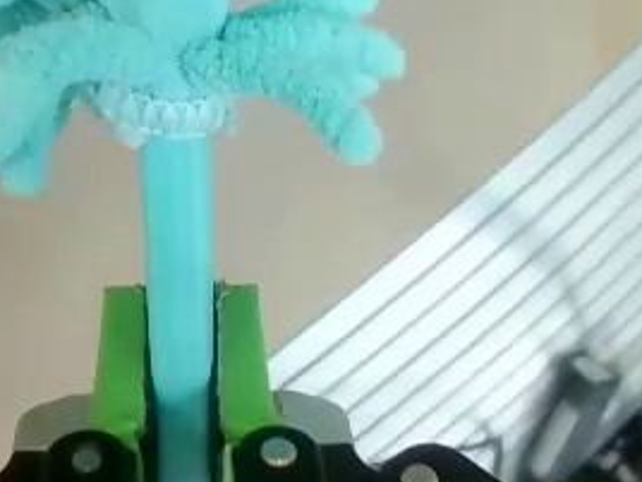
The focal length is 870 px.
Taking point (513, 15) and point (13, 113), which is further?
point (513, 15)

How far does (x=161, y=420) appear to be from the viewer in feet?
0.428

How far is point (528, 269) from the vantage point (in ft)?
2.059

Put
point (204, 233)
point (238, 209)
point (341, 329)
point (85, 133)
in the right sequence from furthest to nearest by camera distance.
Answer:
1. point (341, 329)
2. point (238, 209)
3. point (85, 133)
4. point (204, 233)

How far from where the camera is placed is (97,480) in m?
0.105

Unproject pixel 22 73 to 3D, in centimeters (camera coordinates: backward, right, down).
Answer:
(-10.3, -3.7, -2.1)

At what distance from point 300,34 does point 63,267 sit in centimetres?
19.1

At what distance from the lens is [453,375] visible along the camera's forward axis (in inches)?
25.17

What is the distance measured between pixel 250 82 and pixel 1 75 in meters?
0.033

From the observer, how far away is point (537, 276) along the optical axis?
2.086 feet

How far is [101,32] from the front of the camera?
0.103 metres

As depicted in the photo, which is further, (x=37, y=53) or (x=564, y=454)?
(x=564, y=454)

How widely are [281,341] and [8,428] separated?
10.9 centimetres

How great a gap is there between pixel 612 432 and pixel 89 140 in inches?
26.74

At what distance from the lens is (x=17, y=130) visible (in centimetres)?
10.6

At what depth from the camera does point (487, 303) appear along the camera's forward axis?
622mm

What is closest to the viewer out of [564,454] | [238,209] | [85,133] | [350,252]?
[85,133]

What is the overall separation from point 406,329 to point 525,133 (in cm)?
26.2

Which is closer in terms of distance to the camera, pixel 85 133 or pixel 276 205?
pixel 85 133

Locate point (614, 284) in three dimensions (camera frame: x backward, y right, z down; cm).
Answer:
(-69.0, 24.1, 4.0)

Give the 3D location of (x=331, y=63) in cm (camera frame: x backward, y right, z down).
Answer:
(-11.6, 0.2, -2.4)

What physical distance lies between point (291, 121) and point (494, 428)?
0.470 m

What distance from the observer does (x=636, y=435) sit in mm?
797
